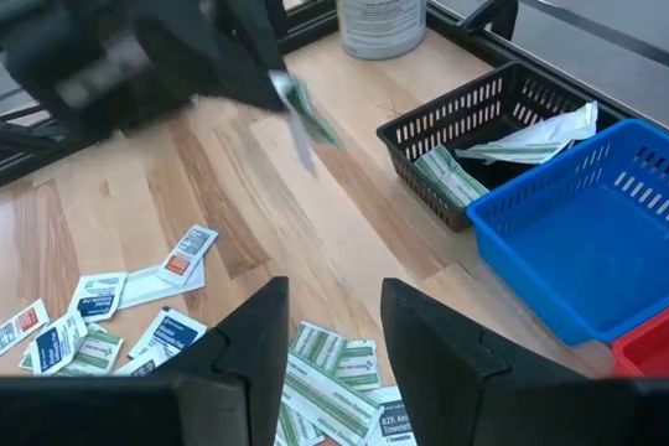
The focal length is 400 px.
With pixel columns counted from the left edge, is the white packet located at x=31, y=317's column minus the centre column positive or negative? negative
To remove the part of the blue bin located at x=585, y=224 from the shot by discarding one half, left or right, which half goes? right
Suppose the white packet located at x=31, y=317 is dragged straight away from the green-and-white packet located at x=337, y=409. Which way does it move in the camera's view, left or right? left
